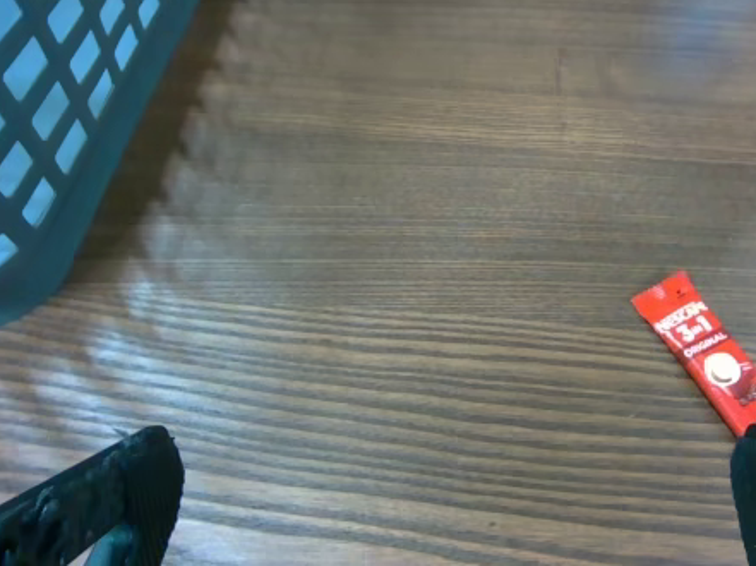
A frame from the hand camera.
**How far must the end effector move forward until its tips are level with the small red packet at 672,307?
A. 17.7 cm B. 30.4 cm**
A. 17.7 cm

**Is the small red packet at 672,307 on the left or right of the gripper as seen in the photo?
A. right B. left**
A. right

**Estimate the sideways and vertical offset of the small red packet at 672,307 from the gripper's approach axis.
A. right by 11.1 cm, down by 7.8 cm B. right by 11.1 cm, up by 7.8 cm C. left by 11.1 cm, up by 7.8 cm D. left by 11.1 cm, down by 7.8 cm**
A. right by 11.1 cm, down by 7.8 cm

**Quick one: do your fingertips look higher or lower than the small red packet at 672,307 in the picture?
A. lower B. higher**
A. lower

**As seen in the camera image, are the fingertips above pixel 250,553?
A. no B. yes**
B. yes

